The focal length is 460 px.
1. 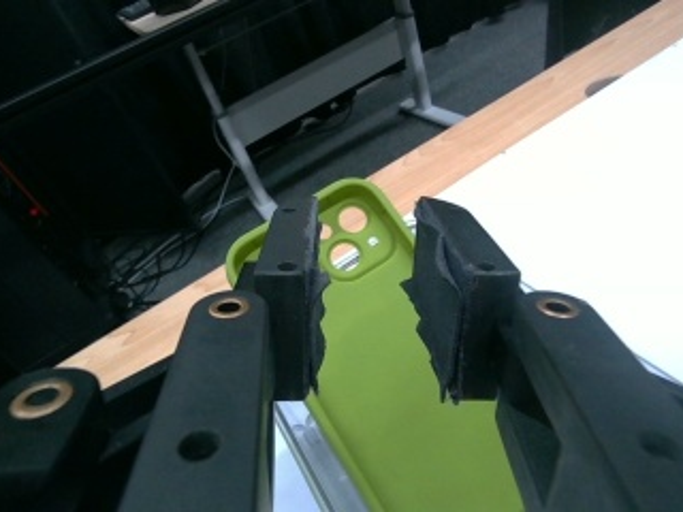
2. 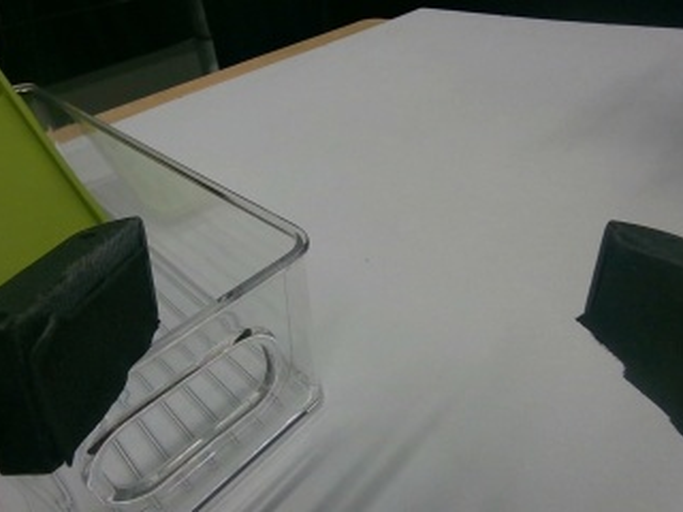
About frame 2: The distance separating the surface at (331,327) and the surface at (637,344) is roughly 0.14 meters.
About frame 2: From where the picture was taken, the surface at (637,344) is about 0.08 meters away.
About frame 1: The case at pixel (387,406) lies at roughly 0.18 meters from the camera.
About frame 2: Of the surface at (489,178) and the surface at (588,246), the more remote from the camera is the surface at (489,178).
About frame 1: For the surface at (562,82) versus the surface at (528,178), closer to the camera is the surface at (528,178).
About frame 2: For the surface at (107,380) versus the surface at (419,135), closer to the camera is the surface at (107,380).
